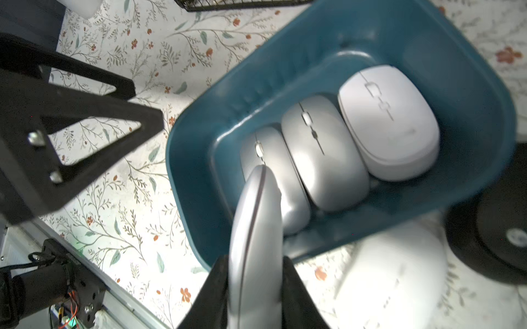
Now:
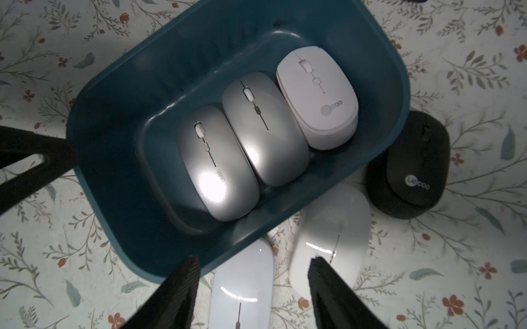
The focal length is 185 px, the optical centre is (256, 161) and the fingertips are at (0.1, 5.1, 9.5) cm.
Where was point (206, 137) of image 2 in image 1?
[264, 157]
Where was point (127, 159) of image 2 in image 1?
[202, 168]
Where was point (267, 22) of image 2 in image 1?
[332, 45]
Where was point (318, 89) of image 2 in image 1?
[385, 115]
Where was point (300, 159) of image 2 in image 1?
[358, 188]
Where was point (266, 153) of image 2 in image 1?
[320, 178]
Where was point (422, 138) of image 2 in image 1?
out of view
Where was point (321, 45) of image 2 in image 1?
[394, 64]
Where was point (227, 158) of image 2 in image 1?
[281, 178]
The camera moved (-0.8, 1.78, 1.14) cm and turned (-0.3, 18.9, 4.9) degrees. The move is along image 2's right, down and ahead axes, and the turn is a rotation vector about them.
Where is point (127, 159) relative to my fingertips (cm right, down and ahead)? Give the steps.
Same point in image 1: (202, 168)
Lens distortion: small
With the camera's turn undone = (202, 168) rotated by (0.3, -18.9, -4.9) degrees = (127, 176)
Disparity in y = 176 - 159 = 17 px
Pixels from centre = 176 - 161 = 15 px
Depth = (focal length * move down - pixels from centre * move ahead) / disparity = (185 * 1.78 - 15 * 1.14) / 17 = (329.3 - 17.1) / 17 = 312.2 / 17 = 18.4 cm
Right of the camera = (x - centre x) * depth / focal length = (127 - 256) * 18.4 / 185 = -12.8 cm
Down from the camera = (y - centre y) * depth / focal length = (159 - 161) * 18.4 / 185 = -0.2 cm
Offset = (right, down, depth) - fingertips = (-12.8, -0.2, 18.4) - (0.1, 5.1, 9.5) = (-12.9, -5.3, 8.9) cm
Between the fingers? no
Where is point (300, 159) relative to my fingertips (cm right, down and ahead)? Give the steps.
Same point in image 1: (358, 188)
Lens distortion: small, but non-square pixels can throw off triangulation
Depth ≈ 17.6 cm
Right of the camera = (x - centre x) * depth / focal length = (300 - 256) * 17.6 / 185 = 4.2 cm
Down from the camera = (y - centre y) * depth / focal length = (159 - 161) * 17.6 / 185 = -0.2 cm
Offset = (right, down, depth) - fingertips = (4.2, -0.2, 17.6) - (0.1, 5.1, 9.5) = (4.1, -5.3, 8.1) cm
Between the fingers? no
